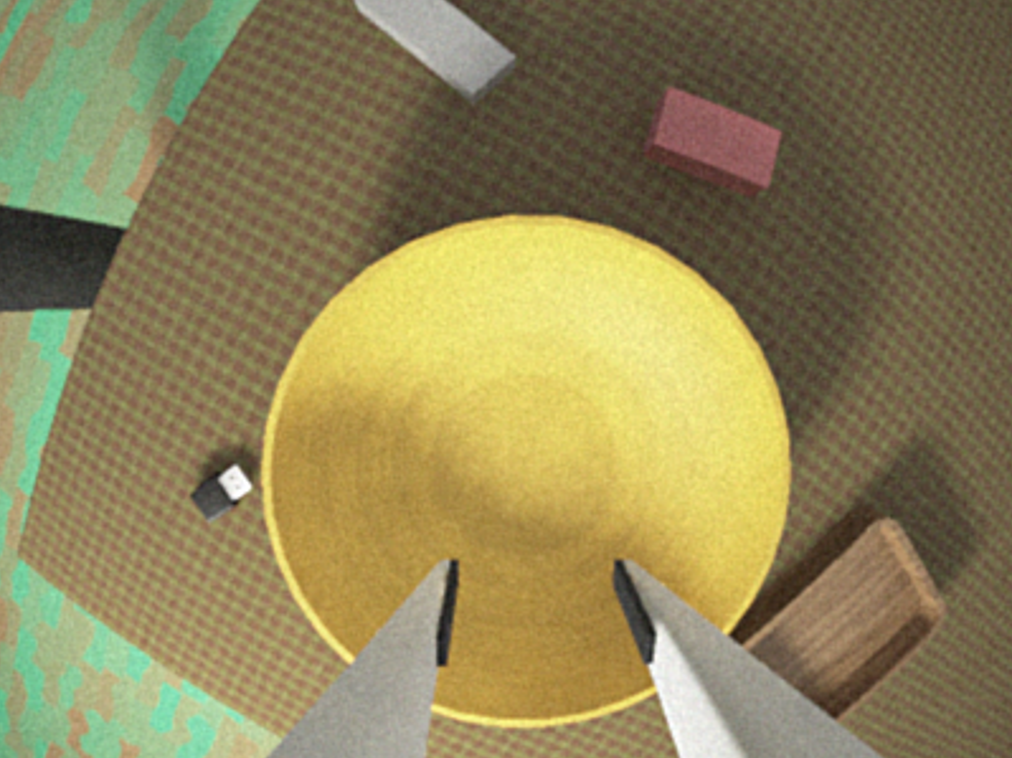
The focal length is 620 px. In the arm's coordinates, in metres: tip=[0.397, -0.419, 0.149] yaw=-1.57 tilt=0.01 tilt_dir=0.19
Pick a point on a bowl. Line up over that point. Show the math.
Bowl: pixel (526, 457)
Spot straight below the gripper: (522, 469)
Error right in the image ~ 0.002 m
Error up in the image ~ 0.005 m
Image right, in the arm's axes = (cos(yaw), sin(yaw)) = (cos(-1.57), sin(-1.57)) = (0.001, -1.000)
Image up, in the arm's axes = (-sin(yaw), cos(yaw)) = (1.000, 0.001)
Move = error right * image right + error up * image up = 0.002 * (0.001, -1.000) + 0.005 * (1.000, 0.001) = (0.005, -0.002) m
Goal = tip + move = (0.397, -0.419) + (0.005, -0.002) = (0.402, -0.421) m
Length of the move = sqrt(0.005**2 + (-0.002)**2) = 0.005 m
Lined up before the move (within 0.02 m)? 0.005 < 0.02, so yes
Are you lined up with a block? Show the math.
Block: pixel (711, 143)
Spot straight below the gripper: (522, 469)
Error right in the image ~ 0.074 m
Error up in the image ~ 0.136 m
Image right, in the arm's axes = (cos(yaw), sin(yaw)) = (cos(-1.57), sin(-1.57)) = (0.001, -1.000)
Image up, in the arm's axes = (-sin(yaw), cos(yaw)) = (1.000, 0.001)
Move = error right * image right + error up * image up = 0.074 * (0.001, -1.000) + 0.136 * (1.000, 0.001) = (0.136, -0.074) m
Goal = tip + move = (0.397, -0.419) + (0.136, -0.074) = (0.533, -0.493) m
Length of the move = sqrt(0.136**2 + (-0.074)**2) = 0.155 m
Lined up (within 0.02 m)? 0.155 >= 0.02, so no
